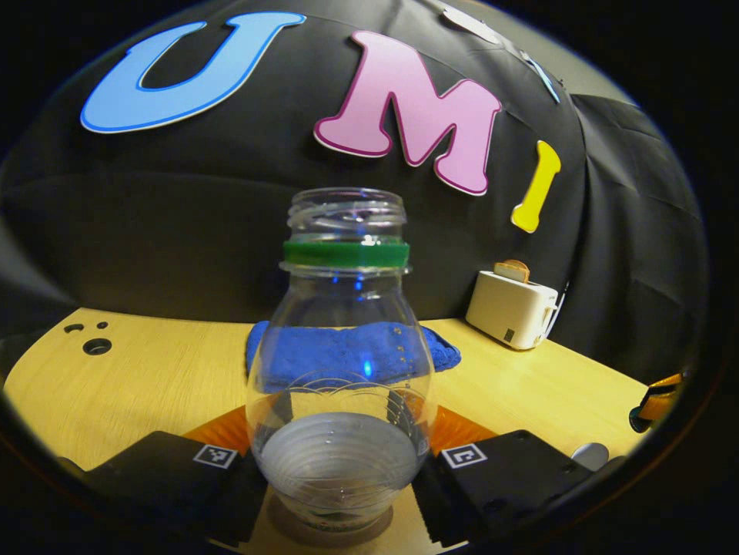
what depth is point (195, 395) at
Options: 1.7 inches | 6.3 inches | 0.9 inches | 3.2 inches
6.3 inches
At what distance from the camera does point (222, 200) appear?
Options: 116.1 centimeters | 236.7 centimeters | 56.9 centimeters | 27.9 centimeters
27.9 centimeters
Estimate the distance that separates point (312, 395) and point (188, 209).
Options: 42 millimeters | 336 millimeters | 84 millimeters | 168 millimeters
336 millimeters
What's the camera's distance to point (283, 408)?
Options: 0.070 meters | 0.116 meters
0.070 meters
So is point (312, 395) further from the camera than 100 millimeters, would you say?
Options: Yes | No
No
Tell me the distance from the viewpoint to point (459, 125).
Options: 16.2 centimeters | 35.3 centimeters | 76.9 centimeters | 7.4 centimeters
35.3 centimeters
